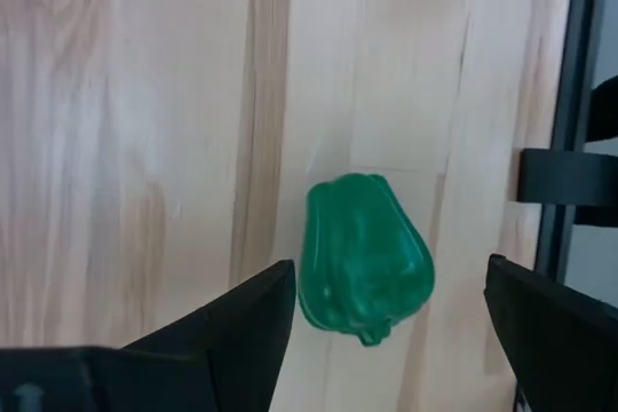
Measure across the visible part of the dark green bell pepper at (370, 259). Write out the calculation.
Actual span ≈ 4.5 cm
Opposite edges: (301, 252), (434, 267)
Span in the image = √((434 − 301)² + (267 − 252)²) = 134 px
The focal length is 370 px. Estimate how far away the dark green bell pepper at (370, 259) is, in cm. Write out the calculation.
Depth = focal length × actual span / span in the image = 370 × 4.5 / 134 = 12.4 cm
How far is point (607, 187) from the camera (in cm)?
18.0
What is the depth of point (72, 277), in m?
0.130
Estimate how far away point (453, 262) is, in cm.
17.1
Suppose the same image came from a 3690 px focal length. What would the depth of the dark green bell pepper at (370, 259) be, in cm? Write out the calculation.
Depth = focal length × actual span / span in the image = 3690 × 4.5 / 134 = 123.9 cm
